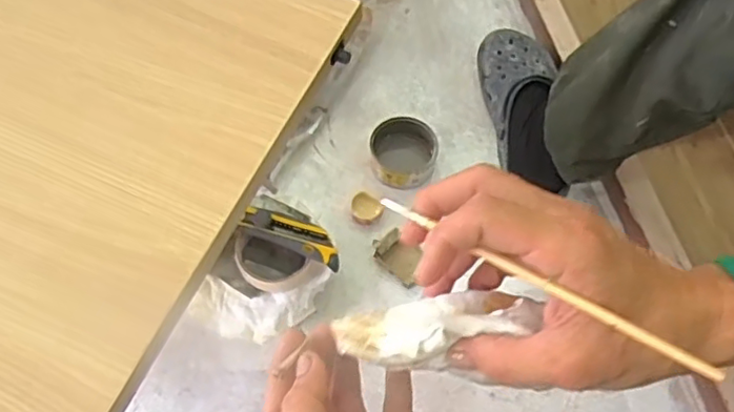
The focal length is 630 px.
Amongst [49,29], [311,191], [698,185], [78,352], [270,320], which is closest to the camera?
[78,352]

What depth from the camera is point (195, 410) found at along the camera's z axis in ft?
2.26

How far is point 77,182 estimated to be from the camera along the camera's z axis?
0.41 meters

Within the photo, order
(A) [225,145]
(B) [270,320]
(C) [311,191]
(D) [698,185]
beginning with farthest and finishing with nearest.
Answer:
(D) [698,185]
(C) [311,191]
(B) [270,320]
(A) [225,145]

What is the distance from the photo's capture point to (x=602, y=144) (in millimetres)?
658

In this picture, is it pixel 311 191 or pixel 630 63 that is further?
pixel 311 191

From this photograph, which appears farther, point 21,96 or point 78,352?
point 21,96

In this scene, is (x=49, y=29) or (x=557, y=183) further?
(x=557, y=183)

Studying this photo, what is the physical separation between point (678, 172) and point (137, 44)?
1.12m

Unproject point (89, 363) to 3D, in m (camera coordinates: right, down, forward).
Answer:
(-0.156, 0.089, 0.357)

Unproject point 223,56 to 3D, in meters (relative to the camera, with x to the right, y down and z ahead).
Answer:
(-0.104, -0.108, 0.458)

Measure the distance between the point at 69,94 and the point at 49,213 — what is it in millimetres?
93

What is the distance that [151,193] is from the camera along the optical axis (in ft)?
1.34

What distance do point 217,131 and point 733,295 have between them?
1.032 ft

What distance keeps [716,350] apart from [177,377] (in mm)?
582

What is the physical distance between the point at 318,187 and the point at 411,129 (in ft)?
0.47

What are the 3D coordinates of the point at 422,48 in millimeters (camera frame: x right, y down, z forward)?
(80, -227, 911)

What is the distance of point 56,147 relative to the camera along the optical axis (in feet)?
1.39

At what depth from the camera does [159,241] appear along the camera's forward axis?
0.39 metres

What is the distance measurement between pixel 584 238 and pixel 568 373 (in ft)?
0.19

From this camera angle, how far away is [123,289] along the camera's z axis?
37.5 cm

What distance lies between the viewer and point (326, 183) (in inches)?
32.45

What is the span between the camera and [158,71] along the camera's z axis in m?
0.45
